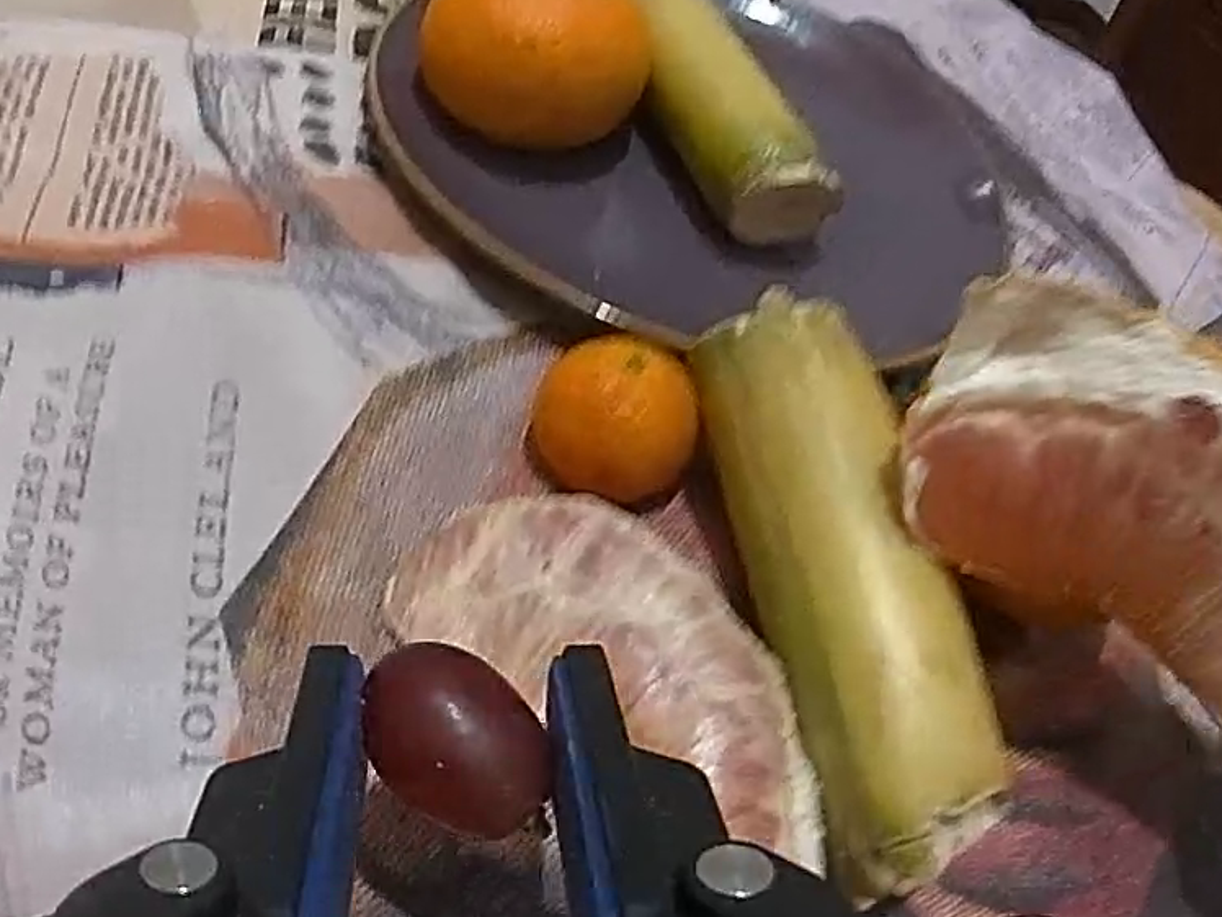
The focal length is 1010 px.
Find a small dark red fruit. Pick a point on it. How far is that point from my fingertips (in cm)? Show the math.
Where the fingertips would meet: at (461, 687), depth ≈ 13.1 cm
Small dark red fruit: at (456, 746), depth ≈ 10.8 cm
Ahead = object depth − fingertip depth = 10.8 − 13.1 = -2.3 cm
Right of the fingertips ≈ -0.1 cm
Down from the fingertips ≈ 0.1 cm
Total distance = √(ahead² + right² + down²) = √((-2.3)² + (-0.1)² + 0.1²) = 2.3 cm
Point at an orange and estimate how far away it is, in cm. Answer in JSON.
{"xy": [538, 46], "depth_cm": 24.2}
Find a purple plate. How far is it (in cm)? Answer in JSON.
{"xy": [610, 229], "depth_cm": 25.8}
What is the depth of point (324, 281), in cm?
22.2
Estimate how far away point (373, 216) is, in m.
0.24
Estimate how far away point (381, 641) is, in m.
0.17
